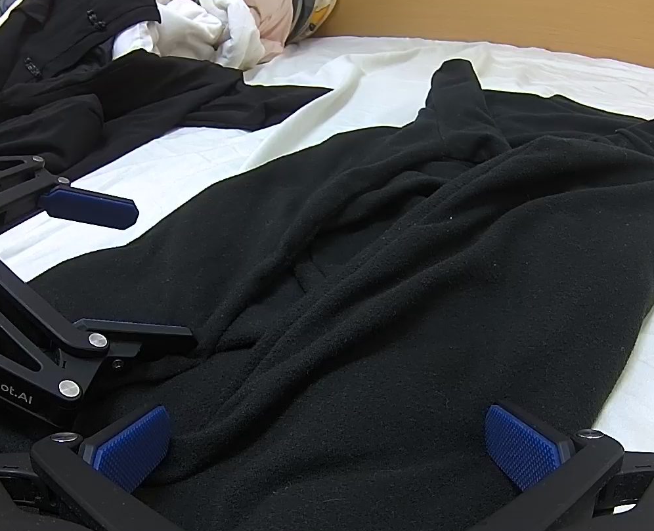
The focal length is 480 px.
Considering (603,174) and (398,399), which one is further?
(603,174)

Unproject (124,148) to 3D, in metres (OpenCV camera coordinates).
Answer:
(-0.236, -0.139, 0.537)

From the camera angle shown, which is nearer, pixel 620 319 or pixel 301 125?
pixel 620 319

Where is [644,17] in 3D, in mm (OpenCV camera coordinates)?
(558, -450, 661)

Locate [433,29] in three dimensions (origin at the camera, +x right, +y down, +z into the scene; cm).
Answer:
(24.4, -55.0, 104.2)

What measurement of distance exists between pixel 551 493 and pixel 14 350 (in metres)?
0.156

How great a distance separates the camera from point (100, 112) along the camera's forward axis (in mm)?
538

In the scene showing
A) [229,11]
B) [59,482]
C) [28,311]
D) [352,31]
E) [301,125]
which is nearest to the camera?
[59,482]

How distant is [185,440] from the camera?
0.486 ft

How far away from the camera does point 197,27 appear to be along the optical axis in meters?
0.751

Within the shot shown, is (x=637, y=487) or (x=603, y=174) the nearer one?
(x=637, y=487)

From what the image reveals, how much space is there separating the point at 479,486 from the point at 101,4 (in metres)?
0.761

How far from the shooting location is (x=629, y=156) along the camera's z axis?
0.893ft

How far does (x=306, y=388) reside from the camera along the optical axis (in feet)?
0.575

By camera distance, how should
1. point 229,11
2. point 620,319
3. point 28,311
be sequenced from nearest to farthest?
1. point 28,311
2. point 620,319
3. point 229,11

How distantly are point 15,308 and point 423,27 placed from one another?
3.700ft

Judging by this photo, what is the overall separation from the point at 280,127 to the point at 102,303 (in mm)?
306

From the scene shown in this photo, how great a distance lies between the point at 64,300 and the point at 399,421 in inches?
7.49

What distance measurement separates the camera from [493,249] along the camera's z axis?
0.209 m

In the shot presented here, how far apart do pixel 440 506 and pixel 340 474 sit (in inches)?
1.42

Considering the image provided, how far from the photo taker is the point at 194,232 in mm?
280

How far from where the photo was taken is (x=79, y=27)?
589 mm

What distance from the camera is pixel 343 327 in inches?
7.24
